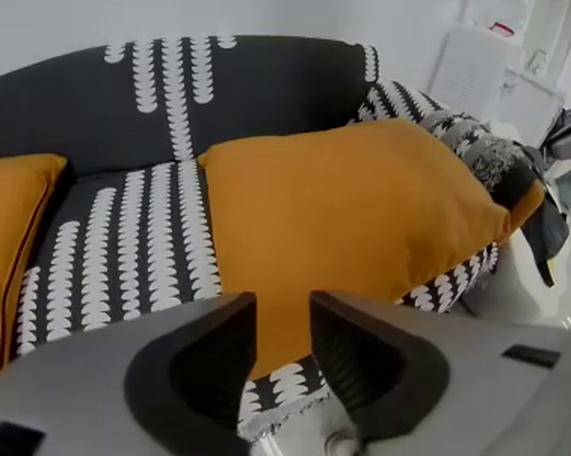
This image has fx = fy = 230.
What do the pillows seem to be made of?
Soft fabric
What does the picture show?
A gripper is in front of a black-and-white patterned sofa with orange cushions on it.
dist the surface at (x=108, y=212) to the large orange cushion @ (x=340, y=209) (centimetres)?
43.2
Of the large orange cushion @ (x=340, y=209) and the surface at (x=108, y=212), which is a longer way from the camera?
surface at (x=108, y=212)
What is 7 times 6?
42
